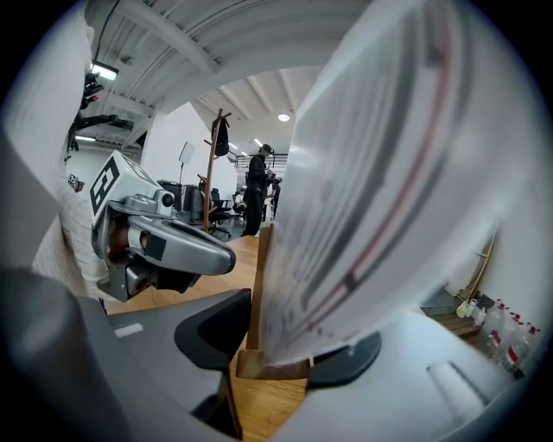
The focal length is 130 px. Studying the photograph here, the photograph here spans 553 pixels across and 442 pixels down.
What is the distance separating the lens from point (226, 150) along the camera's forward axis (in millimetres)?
845

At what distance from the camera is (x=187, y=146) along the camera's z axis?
73.58 inches
